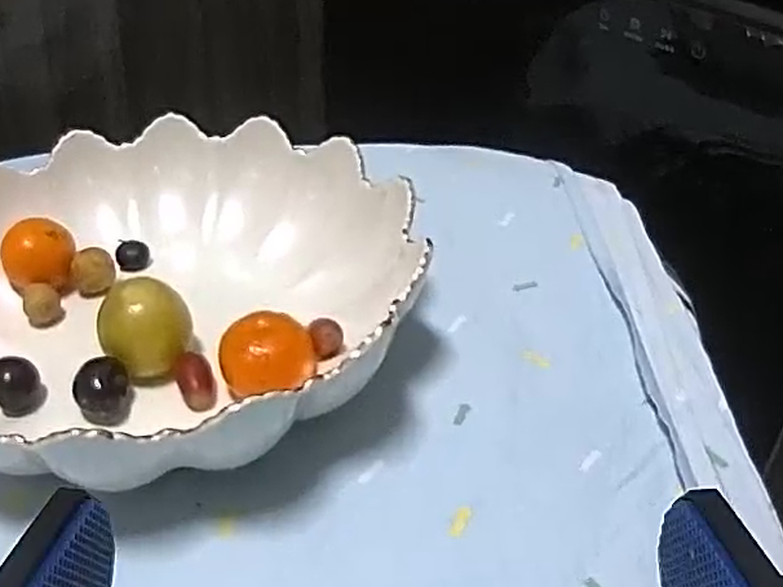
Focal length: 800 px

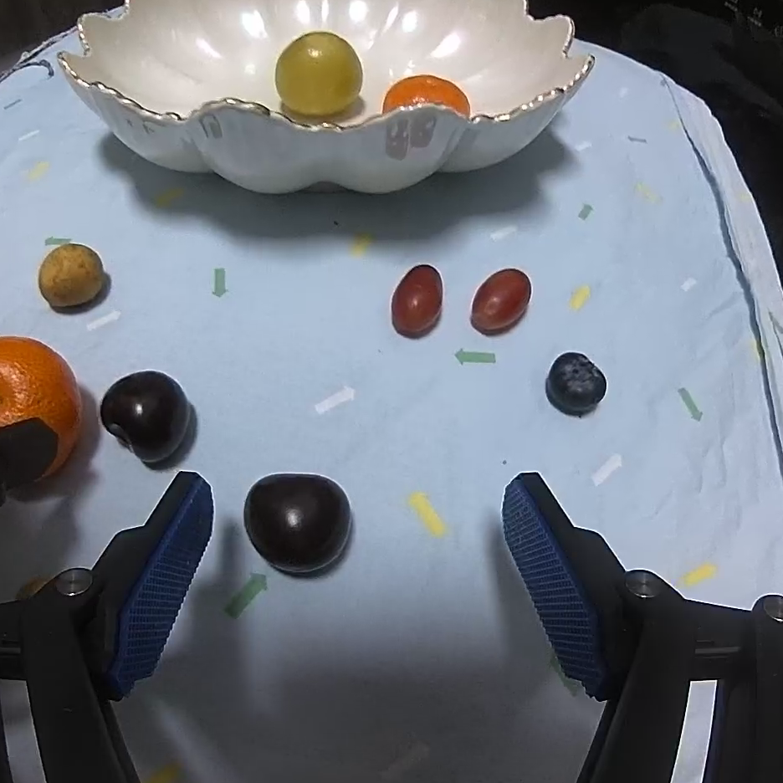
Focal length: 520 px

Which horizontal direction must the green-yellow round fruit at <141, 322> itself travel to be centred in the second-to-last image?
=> right
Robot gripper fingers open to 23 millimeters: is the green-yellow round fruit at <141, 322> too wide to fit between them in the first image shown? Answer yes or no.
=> Yes.
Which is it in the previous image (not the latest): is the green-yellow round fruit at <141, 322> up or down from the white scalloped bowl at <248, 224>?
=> down
